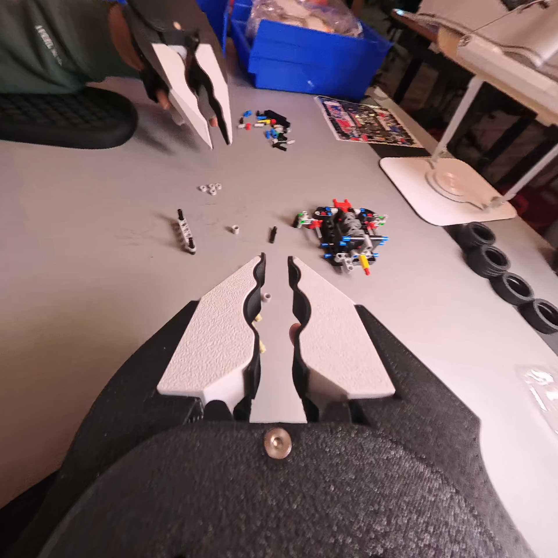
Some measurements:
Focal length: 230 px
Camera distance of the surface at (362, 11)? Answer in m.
2.869 m

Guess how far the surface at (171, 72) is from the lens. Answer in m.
0.247 m

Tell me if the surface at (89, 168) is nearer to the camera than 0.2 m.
no

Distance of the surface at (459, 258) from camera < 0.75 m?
yes

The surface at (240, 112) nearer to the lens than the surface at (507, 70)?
no

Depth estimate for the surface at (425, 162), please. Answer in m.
0.448 m

